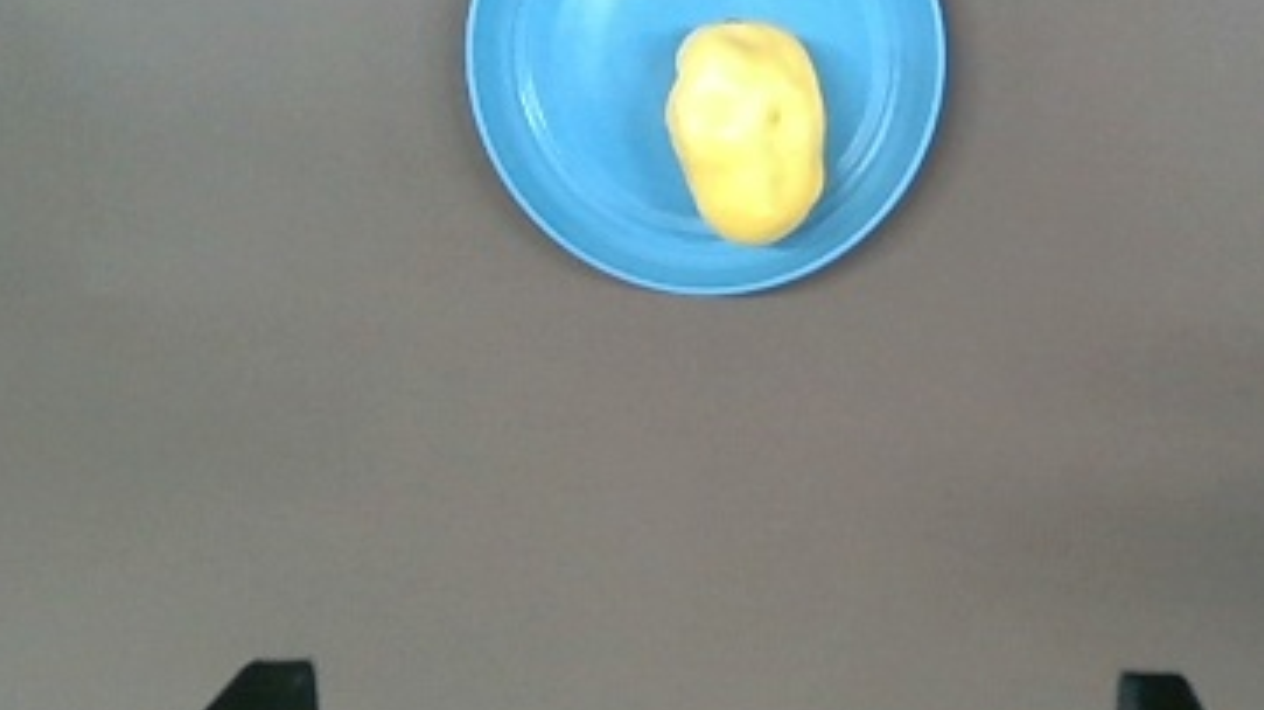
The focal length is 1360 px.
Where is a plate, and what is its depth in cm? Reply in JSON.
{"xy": [582, 29], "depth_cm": 58.2}
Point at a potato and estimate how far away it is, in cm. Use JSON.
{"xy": [744, 131], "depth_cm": 53.6}
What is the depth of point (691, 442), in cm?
61.5
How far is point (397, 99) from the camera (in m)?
0.595
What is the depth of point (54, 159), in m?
0.602
